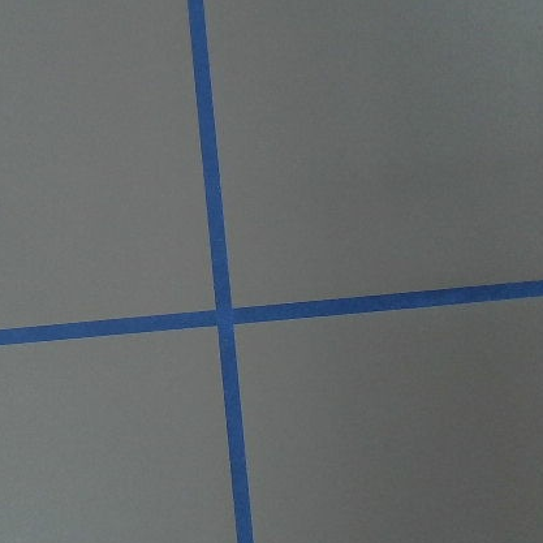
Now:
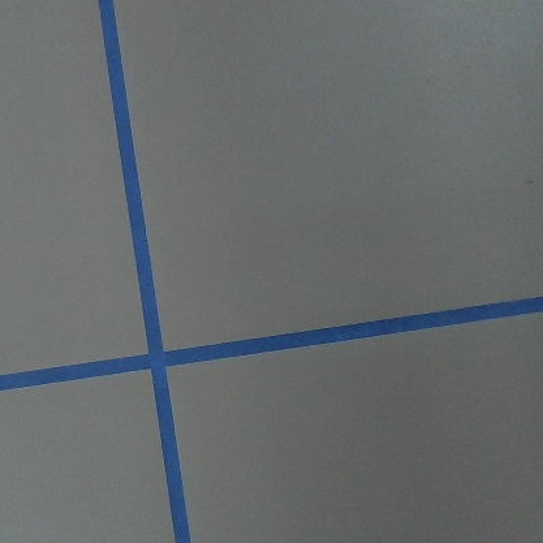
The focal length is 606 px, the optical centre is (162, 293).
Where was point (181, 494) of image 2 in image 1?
[243, 460]
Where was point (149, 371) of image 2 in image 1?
[215, 328]
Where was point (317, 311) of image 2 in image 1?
[402, 274]
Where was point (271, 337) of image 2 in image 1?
[350, 299]
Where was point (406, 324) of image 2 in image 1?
[500, 293]
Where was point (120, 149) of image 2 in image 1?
[196, 86]
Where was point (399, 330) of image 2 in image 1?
[491, 298]
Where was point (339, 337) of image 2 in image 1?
[424, 303]
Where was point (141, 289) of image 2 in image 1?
[211, 240]
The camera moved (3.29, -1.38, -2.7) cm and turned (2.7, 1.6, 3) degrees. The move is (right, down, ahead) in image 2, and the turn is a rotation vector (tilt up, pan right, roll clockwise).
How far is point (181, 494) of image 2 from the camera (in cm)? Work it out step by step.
In image 1: (243, 460)
Lens distortion: small
Corrected for the turn = (243, 460) rotated by (-2.7, -1.6, -3) degrees = (236, 486)
Disparity in x = 236 − 181 = 55 px
Pixels from centre = 236 − 162 = 74 px
Depth = (focal length × move right − pixels from centre × move ahead) / disparity = (606 × 3.29 − 74 × (-2.7)) / 55 = (1993.74 − (-199.8)) / 55 = 2193.54 / 55 = 39.9 cm
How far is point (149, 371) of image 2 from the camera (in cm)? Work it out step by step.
In image 1: (215, 328)
Lens distortion: small
Corrected for the turn = (215, 328) rotated by (-2.7, -1.6, -3) degrees = (201, 354)
Disparity in x = 201 − 149 = 52 px
Pixels from centre = 201 − 162 = 39 px
Depth = (focal length × move right − pixels from centre × move ahead) / disparity = (606 × 3.29 − 39 × (-2.7)) / 52 = (1993.74 − (-105.3)) / 52 = 2099.04 / 52 = 40.4 cm
